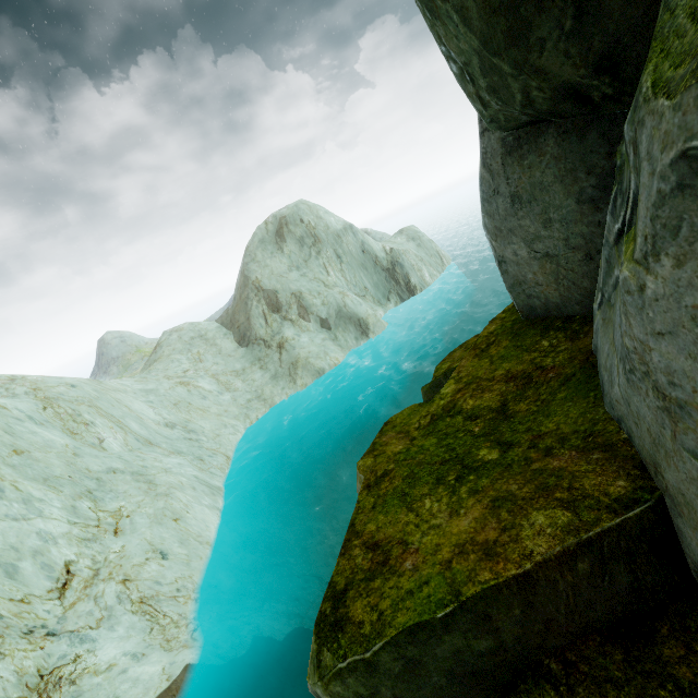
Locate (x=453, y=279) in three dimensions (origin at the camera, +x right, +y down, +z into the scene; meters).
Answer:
(12.36, -8.22, 41.41)

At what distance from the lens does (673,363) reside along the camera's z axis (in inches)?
72.7

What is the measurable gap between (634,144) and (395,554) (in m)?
3.50

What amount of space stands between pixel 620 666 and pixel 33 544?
15.6 metres

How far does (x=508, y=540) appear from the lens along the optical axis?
9.06ft

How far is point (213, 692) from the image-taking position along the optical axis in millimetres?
10094

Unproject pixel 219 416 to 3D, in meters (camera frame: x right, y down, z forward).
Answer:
(-8.84, 4.59, 23.88)

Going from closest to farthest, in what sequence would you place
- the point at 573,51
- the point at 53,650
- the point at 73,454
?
the point at 573,51
the point at 53,650
the point at 73,454

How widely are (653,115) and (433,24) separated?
2590mm

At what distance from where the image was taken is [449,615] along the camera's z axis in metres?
2.57

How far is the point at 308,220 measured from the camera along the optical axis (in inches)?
1371

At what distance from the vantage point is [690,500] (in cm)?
207

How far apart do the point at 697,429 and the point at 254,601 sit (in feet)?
51.0

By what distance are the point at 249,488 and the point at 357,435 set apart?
863cm

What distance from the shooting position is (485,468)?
145 inches

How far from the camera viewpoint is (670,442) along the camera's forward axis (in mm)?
2105

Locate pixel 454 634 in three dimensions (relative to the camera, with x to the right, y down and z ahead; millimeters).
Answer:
(776, 2102, 2572)

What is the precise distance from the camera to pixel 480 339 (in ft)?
20.7

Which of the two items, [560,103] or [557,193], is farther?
[557,193]

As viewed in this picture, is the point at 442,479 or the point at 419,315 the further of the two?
the point at 419,315

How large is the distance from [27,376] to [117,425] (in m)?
4.72

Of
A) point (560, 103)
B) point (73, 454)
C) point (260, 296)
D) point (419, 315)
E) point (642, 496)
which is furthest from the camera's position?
point (419, 315)

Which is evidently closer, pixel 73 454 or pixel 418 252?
pixel 73 454
